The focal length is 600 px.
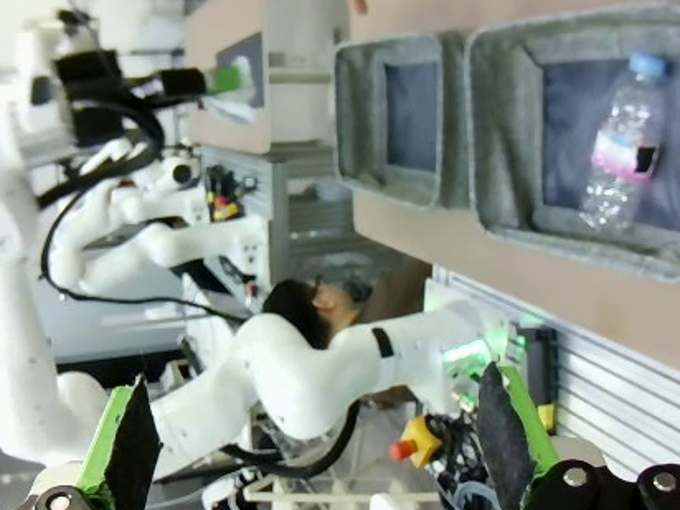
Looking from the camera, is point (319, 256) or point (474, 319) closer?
point (474, 319)

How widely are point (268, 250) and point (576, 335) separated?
1.295m

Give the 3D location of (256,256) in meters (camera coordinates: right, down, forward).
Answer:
(-0.279, 0.006, 2.027)

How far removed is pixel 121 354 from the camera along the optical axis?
18.716ft

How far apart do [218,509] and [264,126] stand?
2.309m

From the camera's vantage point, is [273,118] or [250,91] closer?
[250,91]

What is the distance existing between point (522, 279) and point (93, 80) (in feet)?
1.730

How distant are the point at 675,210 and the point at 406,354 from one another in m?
0.538

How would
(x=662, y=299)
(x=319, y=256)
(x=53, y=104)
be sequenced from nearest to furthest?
(x=53, y=104) → (x=662, y=299) → (x=319, y=256)

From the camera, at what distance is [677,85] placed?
47.1cm

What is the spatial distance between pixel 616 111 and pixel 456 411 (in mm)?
662

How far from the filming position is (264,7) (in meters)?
1.707

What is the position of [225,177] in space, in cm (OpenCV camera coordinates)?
(-45.3, -30.8, 236.3)

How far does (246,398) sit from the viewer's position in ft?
2.991

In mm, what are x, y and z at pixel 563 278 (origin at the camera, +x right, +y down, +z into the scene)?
(252, 27, 651)

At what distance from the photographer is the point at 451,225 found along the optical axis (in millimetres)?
835

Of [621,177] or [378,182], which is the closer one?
[621,177]

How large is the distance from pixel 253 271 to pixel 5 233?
152.8 centimetres

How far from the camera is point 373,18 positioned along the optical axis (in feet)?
3.100

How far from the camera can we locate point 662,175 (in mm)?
503

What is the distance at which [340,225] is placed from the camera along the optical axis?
7.506 feet

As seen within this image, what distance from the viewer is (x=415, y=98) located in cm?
86.4

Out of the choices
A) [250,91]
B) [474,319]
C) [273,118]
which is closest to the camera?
[250,91]
